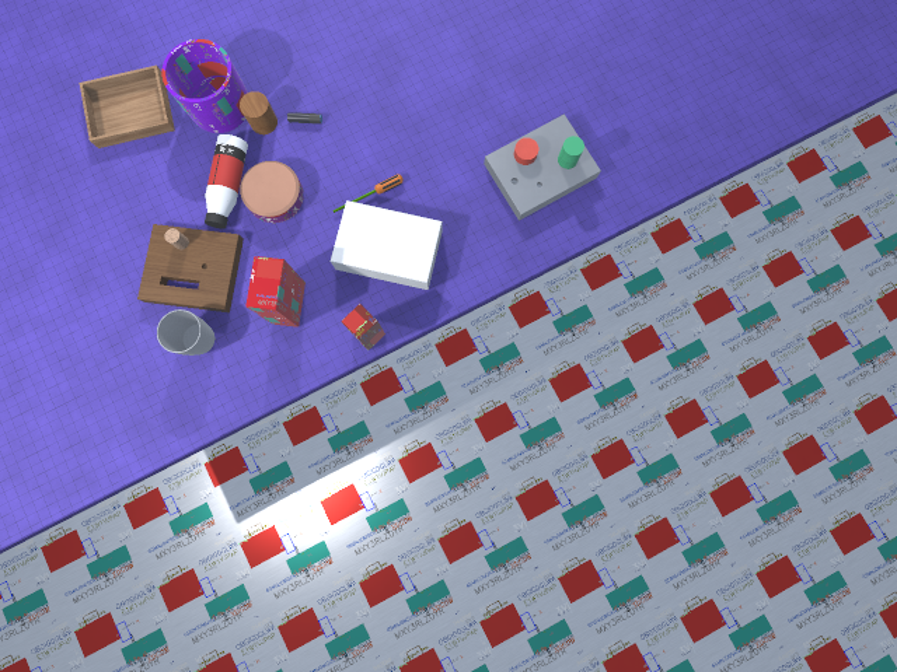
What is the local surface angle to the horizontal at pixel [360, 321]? ~0 deg
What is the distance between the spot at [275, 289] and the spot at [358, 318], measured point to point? ~0.11 m
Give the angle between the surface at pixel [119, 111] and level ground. ~0 deg
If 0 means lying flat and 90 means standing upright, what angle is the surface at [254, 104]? ~0 deg
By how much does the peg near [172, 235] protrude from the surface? ~0.03 m
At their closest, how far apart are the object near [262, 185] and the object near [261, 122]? ~0.06 m
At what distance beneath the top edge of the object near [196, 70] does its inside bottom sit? ~0.08 m
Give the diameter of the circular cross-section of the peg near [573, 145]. ~0.03 m
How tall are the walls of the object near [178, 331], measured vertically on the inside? ~0.06 m
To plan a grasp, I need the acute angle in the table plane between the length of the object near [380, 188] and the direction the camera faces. ~59 deg
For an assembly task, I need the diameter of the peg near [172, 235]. ~0.02 m
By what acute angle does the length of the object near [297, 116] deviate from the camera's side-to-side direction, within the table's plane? ~3 deg
